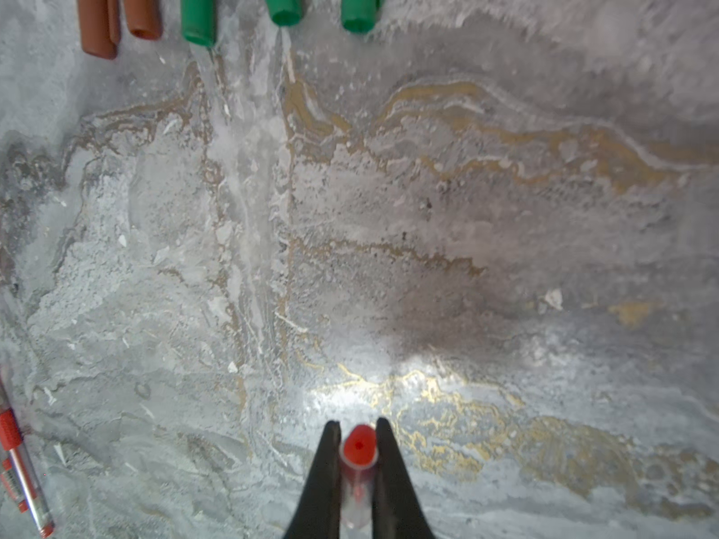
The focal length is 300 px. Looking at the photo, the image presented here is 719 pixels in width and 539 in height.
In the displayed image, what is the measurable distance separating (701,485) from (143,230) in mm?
244

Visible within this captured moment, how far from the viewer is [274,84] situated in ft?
0.378

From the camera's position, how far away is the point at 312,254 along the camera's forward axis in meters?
0.126

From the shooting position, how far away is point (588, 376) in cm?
10.3

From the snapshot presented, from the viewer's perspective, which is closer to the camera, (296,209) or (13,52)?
(296,209)

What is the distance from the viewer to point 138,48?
0.132 metres

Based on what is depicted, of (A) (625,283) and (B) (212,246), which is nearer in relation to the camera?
(A) (625,283)

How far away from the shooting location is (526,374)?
10.9 cm

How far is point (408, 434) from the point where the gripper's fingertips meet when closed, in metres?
0.043

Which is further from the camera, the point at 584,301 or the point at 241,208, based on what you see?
the point at 241,208

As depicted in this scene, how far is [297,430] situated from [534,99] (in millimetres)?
160

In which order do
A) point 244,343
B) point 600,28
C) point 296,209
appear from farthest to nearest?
point 244,343
point 296,209
point 600,28

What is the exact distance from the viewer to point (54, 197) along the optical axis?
17.1 cm

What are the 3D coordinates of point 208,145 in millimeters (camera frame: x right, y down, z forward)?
(-67, -51, 131)

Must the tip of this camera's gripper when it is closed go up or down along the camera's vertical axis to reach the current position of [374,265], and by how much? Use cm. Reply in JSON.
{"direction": "up", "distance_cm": 5.1}

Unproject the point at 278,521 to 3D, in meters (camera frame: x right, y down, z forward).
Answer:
(-0.045, 0.131, 0.169)

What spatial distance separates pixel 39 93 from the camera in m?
0.157

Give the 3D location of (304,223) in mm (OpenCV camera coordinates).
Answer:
(-23, -18, 124)

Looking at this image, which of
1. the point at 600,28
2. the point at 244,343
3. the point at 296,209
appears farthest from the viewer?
the point at 244,343

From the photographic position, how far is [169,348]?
0.167 metres

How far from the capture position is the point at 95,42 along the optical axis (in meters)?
0.128

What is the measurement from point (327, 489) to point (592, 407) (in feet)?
0.314

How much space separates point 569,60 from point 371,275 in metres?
0.087

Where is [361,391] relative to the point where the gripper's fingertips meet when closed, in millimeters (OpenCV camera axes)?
(1, 0, 37)

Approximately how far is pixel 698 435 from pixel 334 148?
150 mm

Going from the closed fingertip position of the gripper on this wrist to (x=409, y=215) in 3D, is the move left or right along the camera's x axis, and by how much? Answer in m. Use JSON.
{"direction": "right", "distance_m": 0.018}
